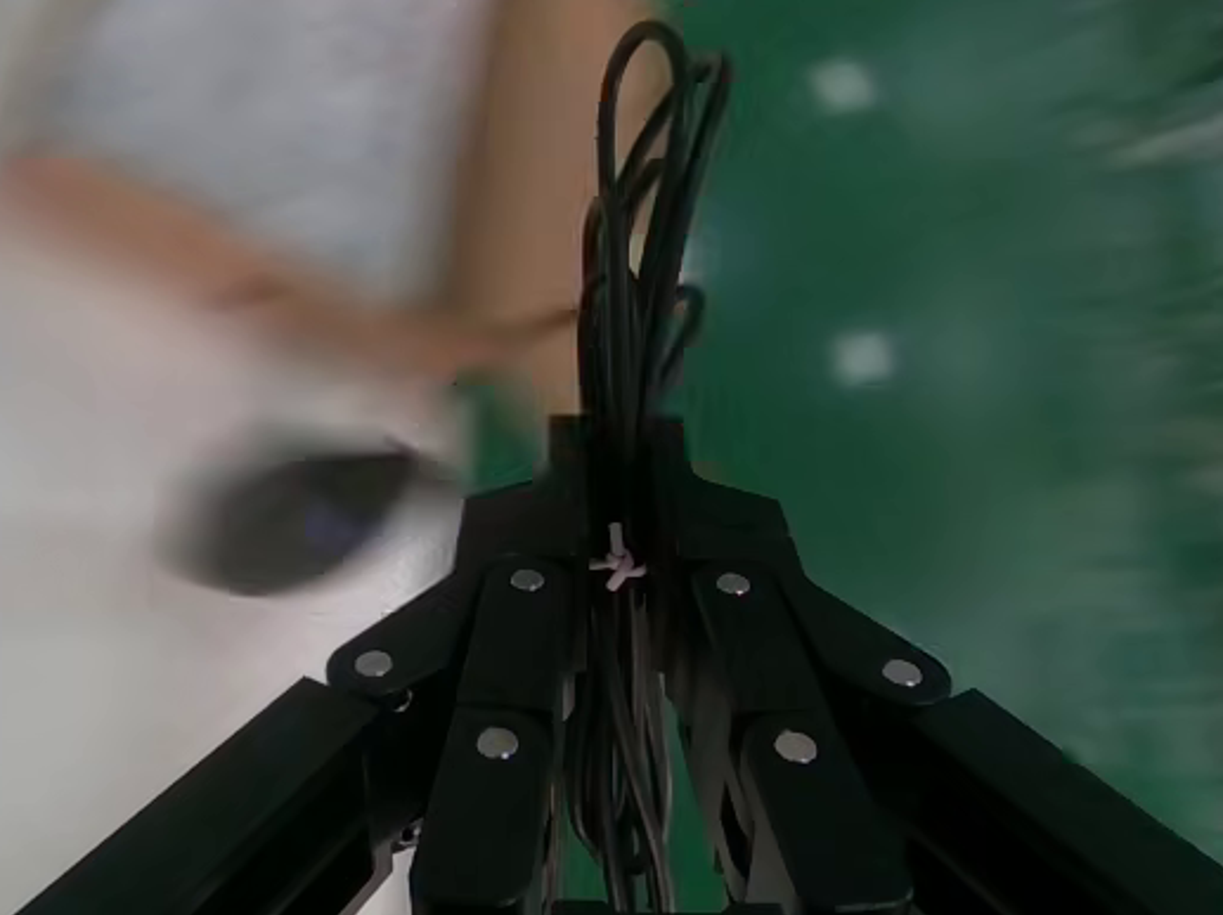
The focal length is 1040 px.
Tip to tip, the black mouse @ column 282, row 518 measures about 0.096 metres.
